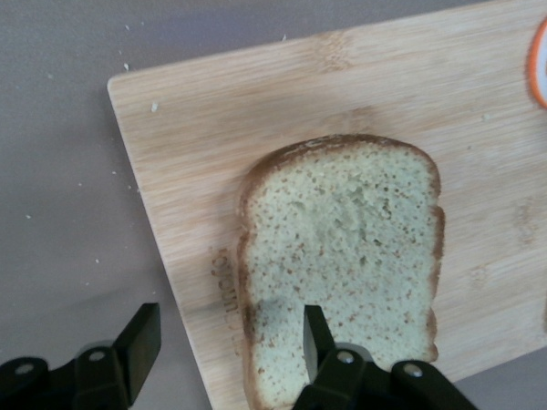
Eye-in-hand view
the cutting board at (432,81) vertical offset from gripper line, tool frame: Up by 11.3 centimeters
depth at the cutting board at (432,81): 17.4 centimeters
